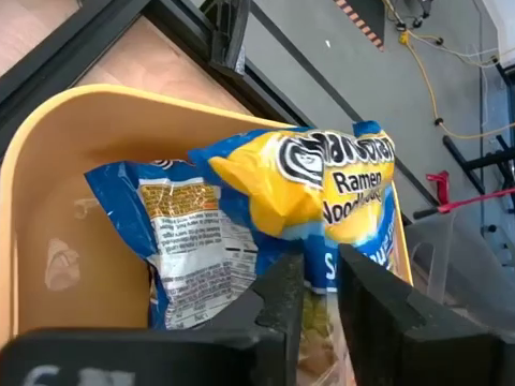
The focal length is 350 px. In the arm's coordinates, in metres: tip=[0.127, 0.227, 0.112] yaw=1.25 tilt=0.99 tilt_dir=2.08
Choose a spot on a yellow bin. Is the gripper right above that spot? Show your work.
Yellow bin: pixel (71, 272)
Where the gripper would land: (152, 279)
Error right in the image ≈ -0.039 m
Error up in the image ≈ 0.001 m
Image right, in the arm's axes = (cos(yaw), sin(yaw)) = (cos(1.25), sin(1.25)) = (0.315, 0.949)
Image up, in the arm's axes = (-sin(yaw), cos(yaw)) = (-0.949, 0.315)
Move = error right * image right + error up * image up = -0.039 * (0.315, 0.949) + 0.001 * (-0.949, 0.315) = (-0.013, -0.037) m
Goal = tip + move = (0.127, 0.227) + (-0.013, -0.037) = (0.114, 0.190) m
Length of the move = sqrt((-0.013)^2 + (-0.037)^2) = 0.039 m
Lined up (within 0.02 m)? 0.039 >= 0.02, so no
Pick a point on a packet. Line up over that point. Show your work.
Packet: pixel (302, 177)
Where the gripper would land: (152, 279)
Error right in the image ≈ -0.012 m (as if seen from straight overhead; perspective puts the point's pixel right of the landing spot)
Error up in the image ≈ 0.022 m
Image right, in the arm's axes = (cos(yaw), sin(yaw)) = (cos(1.25), sin(1.25)) = (0.315, 0.949)
Image up, in the arm's axes = (-sin(yaw), cos(yaw)) = (-0.949, 0.315)
Move = error right * image right + error up * image up = -0.012 * (0.315, 0.949) + 0.022 * (-0.949, 0.315) = (-0.025, -0.004) m
Goal = tip + move = (0.127, 0.227) + (-0.025, -0.004) = (0.102, 0.223) m
Length of the move = sqrt((-0.025)^2 + (-0.004)^2) = 0.025 m
Already lined up (within 0.02 m)? 0.025 >= 0.02, so no
